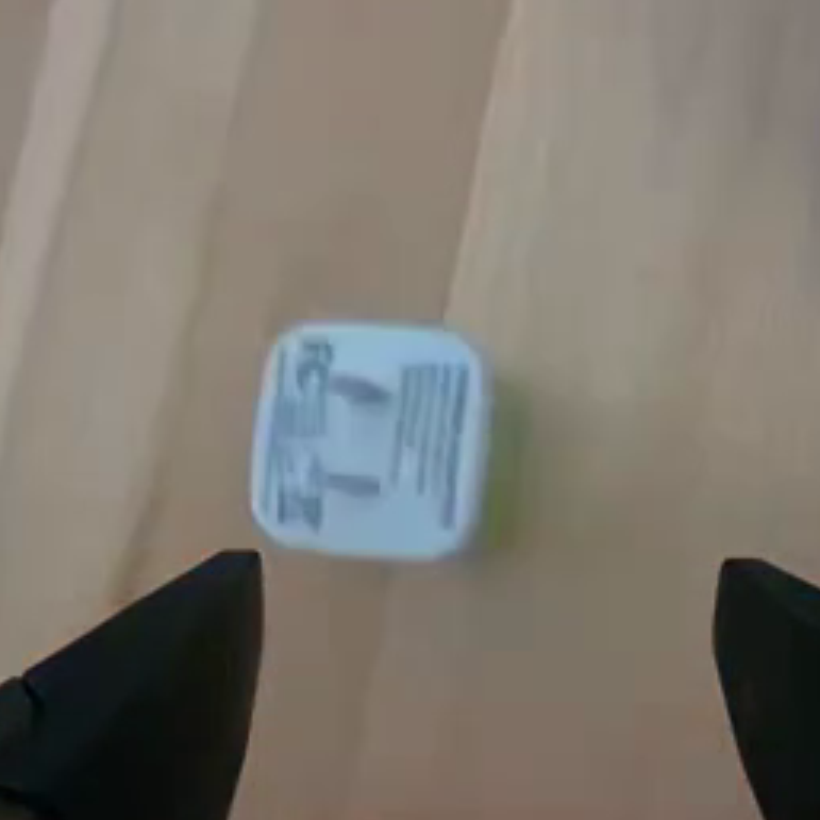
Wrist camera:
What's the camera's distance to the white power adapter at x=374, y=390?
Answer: approx. 142 mm
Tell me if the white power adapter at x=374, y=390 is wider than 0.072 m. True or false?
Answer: false
